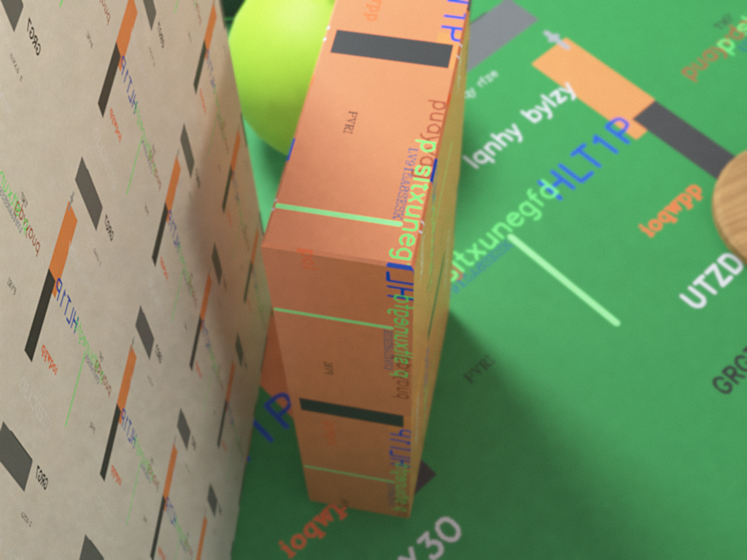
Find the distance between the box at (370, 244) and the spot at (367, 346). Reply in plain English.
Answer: The box at (370, 244) and the spot at (367, 346) sit about 41 millimeters from each other.
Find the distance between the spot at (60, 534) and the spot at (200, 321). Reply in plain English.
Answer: The spot at (60, 534) and the spot at (200, 321) sit about 112 millimeters from each other.
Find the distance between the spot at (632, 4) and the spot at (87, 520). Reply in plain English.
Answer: The spot at (632, 4) and the spot at (87, 520) sit about 396 millimeters from each other.
